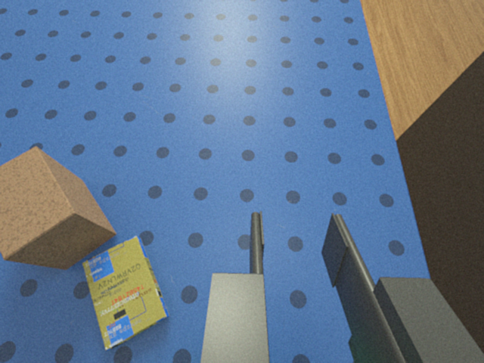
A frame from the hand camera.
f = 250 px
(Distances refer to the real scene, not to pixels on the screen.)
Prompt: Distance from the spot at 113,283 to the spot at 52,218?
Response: 6.4 centimeters

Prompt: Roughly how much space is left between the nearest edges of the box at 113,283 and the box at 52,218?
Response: 0.7 centimeters

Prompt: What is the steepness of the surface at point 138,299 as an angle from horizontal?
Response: 0°

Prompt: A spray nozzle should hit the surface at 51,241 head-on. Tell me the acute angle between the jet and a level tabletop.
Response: 0°

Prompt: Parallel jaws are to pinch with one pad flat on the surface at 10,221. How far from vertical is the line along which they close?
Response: 0°

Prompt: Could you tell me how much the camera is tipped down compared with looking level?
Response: 65°

